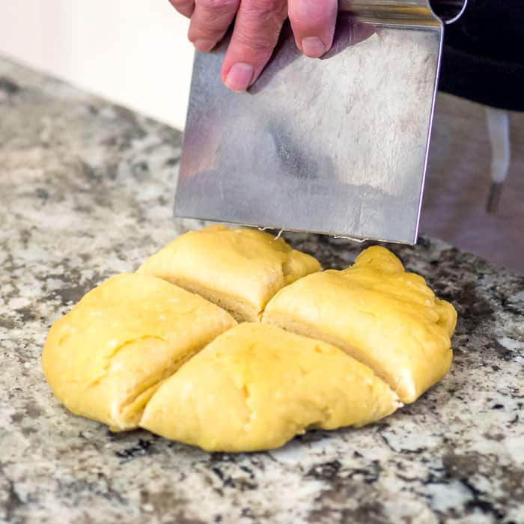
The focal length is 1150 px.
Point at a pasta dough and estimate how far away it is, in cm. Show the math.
Position in the image: (263, 391)
Edge pixels: (149, 402), (382, 382)
Apparent span = sqrt((382 - 149)**2 + (402 - 382)**2) = 234 px
Actual span ~ 9.5 cm
Distance from the camera = focal length * actual span / apparent span = 1150 * 9.5 / 234 = 46.7 cm
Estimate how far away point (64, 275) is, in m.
0.594
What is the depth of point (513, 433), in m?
0.480
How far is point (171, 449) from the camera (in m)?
0.472
